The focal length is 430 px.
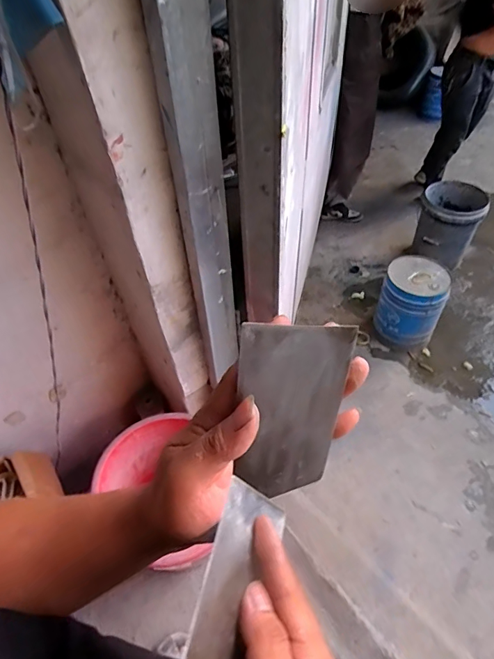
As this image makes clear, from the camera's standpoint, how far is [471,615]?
3.897 ft

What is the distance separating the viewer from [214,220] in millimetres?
802

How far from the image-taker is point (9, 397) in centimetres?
109.7

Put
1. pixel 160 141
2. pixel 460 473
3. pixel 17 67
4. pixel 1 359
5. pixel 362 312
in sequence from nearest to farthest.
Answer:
pixel 17 67 → pixel 160 141 → pixel 1 359 → pixel 460 473 → pixel 362 312

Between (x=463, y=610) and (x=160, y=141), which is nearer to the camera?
(x=160, y=141)

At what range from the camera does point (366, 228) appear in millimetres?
2751

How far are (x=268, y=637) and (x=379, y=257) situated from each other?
262.1cm

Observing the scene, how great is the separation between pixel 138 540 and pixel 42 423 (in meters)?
1.060

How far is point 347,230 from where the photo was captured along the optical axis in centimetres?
276.8

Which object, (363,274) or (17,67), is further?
(363,274)

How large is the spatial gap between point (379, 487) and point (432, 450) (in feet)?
0.966

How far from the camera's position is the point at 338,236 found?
108.08 inches

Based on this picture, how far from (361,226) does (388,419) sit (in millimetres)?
1500

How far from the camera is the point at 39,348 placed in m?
1.067

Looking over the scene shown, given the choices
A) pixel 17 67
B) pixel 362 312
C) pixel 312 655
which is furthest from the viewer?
pixel 362 312

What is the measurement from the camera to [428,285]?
1.857 metres

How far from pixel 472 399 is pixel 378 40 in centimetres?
171.6

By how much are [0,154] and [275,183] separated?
515 mm

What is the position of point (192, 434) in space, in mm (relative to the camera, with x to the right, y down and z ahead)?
(-32, 61, 249)

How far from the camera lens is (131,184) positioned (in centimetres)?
71.0

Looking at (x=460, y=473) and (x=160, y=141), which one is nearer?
(x=160, y=141)

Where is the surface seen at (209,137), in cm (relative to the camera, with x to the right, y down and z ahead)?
(-6.1, -31.0, 68.9)

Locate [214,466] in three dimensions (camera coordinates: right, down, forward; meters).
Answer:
(-0.017, 0.074, 0.230)
